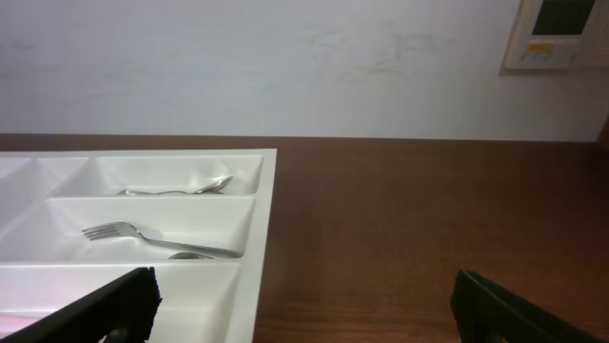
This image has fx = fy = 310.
> Which is farther out, the surface at (113, 320) or the surface at (319, 275)?
The surface at (319, 275).
> From where this photo was taken, how far away is the surface at (528, 195)?
447 mm.
> Is the surface at (451, 84) nearer to the camera than the surface at (159, 213), or the other way round?
The surface at (159, 213).
> So how much further back is the surface at (59, 126) than the surface at (579, 207), then?
203 mm.
> How far from the surface at (451, 84) is the surface at (59, 126)?
790 mm.
